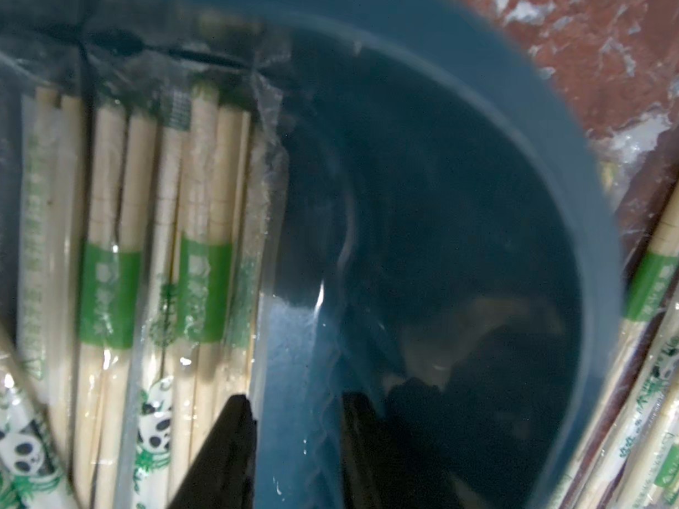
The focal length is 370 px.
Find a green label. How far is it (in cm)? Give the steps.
Pixel: (655, 271)
Edges: (633, 320), (663, 255)
Size in pixels = √((663 − 633)² + (320 − 255)²) = 72 px
True size ≈ 2.7 cm
Depth = focal length × true size / size in pixels = 370 × 2.7 / 72 = 13.9 cm
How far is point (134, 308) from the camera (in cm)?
9.3
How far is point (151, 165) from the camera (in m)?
0.084
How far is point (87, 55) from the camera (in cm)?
7.3
